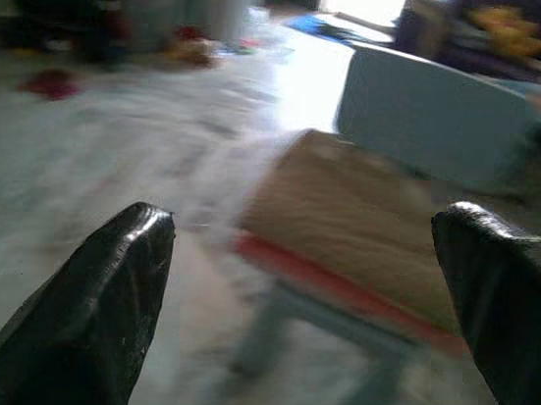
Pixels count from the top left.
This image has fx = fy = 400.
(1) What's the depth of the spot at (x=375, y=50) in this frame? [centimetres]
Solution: I'd estimate 73.2 centimetres.
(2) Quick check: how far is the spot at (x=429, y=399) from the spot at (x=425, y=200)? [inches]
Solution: About 18.4 inches, straight-line.
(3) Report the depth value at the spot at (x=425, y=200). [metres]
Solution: It's about 0.769 metres away.
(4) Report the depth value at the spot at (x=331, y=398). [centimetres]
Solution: About 86.3 centimetres from the camera.
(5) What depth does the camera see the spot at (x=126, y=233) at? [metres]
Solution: About 0.077 metres.
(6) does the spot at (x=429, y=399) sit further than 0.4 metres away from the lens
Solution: Yes
